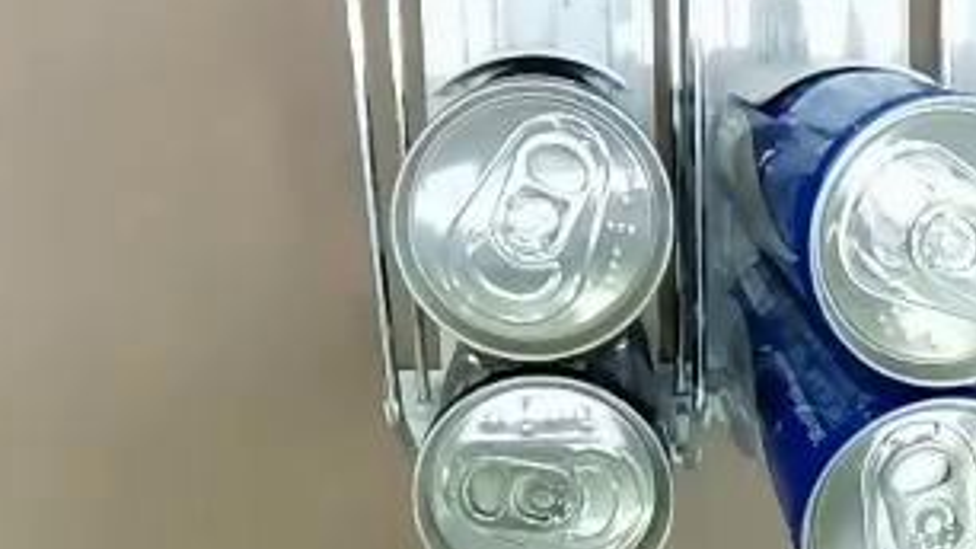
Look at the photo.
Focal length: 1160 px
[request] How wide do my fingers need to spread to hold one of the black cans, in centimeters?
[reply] 5.1 cm
